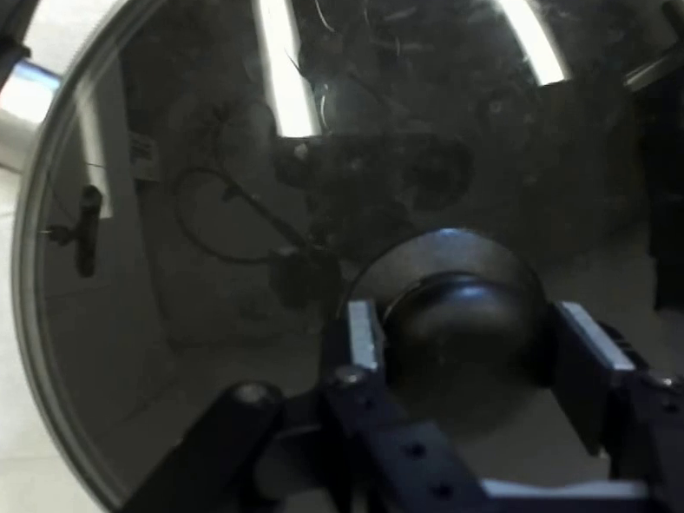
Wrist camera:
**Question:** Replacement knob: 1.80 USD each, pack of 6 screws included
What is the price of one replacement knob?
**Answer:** One replacement knob costs 1.80 USD.

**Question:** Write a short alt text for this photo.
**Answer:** A black robotic gripper reaches around the dark knob of a round, shiny glass lid.

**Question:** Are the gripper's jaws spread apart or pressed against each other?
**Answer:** The jaws are spread apart, with the dark knob between them.

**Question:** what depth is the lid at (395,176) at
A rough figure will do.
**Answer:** Roughly 20 centimeters.

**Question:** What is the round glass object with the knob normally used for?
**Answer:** It is normally used to cover a pot or pan while cooking.

